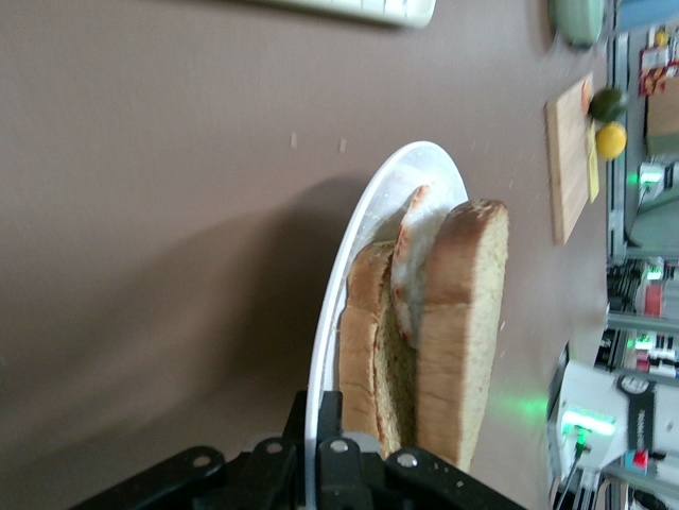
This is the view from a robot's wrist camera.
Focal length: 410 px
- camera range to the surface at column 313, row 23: 8.9 in
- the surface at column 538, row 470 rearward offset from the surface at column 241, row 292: 18.3 in
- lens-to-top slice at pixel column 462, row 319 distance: 5.7 in
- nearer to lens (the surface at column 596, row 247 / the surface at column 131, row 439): The surface at column 131, row 439
